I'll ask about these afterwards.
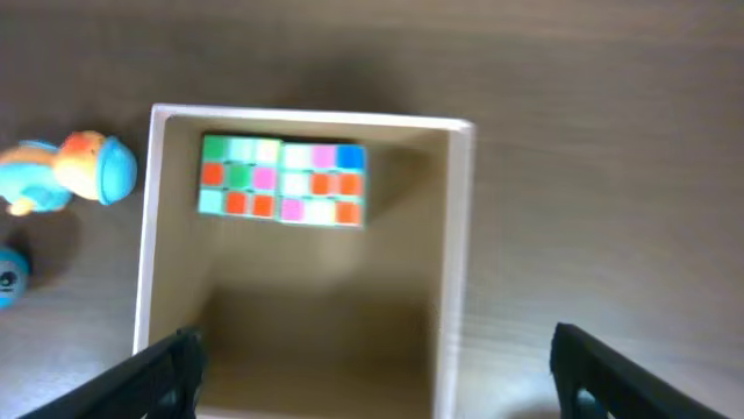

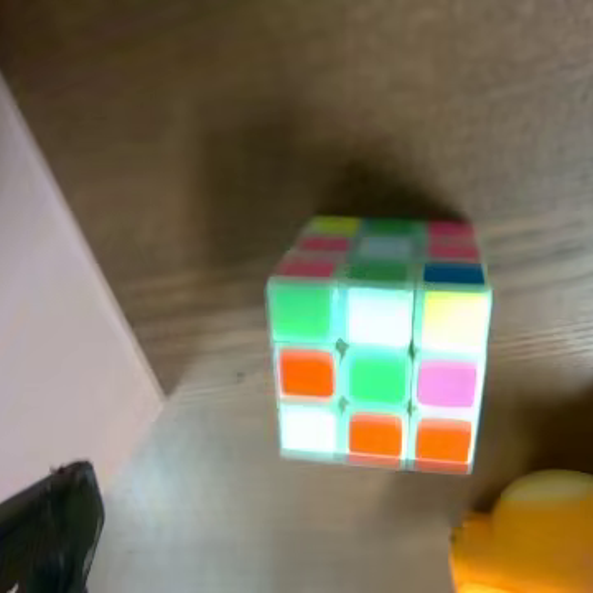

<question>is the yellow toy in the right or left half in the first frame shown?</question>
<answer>left</answer>
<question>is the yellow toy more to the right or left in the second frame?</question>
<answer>right</answer>
